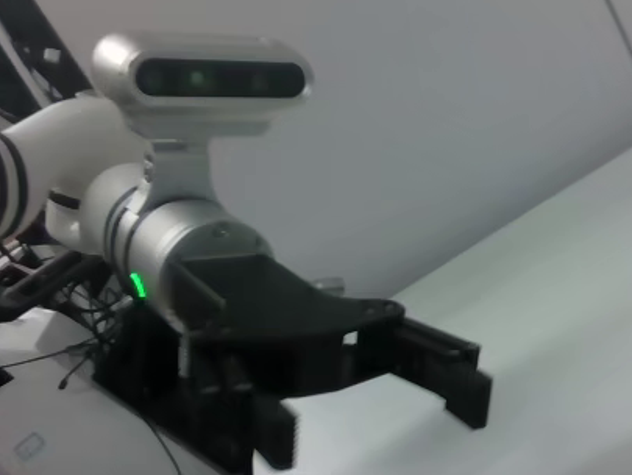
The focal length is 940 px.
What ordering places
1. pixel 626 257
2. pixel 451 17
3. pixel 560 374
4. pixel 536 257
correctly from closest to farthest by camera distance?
pixel 560 374 < pixel 626 257 < pixel 536 257 < pixel 451 17

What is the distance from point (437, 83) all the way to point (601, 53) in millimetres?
150

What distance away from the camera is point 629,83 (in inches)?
33.54

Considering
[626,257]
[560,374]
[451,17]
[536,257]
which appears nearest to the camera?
[560,374]

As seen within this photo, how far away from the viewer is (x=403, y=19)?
2.730 ft

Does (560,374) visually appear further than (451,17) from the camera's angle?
No

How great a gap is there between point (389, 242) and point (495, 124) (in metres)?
0.146

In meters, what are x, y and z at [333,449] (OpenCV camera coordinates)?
(0.011, 0.143, 0.634)

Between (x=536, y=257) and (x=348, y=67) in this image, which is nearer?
(x=536, y=257)

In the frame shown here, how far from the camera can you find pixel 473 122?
856mm

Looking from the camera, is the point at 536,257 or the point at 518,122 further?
the point at 518,122

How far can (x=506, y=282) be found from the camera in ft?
2.343

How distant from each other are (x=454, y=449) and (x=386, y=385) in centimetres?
15.0

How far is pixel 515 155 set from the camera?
865 mm

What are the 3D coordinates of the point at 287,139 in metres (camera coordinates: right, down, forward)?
(-0.025, -0.087, 0.855)

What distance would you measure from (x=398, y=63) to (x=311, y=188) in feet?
0.447

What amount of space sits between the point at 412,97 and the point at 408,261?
0.498 ft

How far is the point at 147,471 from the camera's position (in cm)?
189.8

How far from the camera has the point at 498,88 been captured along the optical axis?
2.786ft

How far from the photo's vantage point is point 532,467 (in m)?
0.464

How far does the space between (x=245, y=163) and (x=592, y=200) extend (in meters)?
0.307

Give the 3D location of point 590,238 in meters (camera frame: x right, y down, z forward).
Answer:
(0.205, 0.000, 0.693)

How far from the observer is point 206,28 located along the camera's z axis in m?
0.833
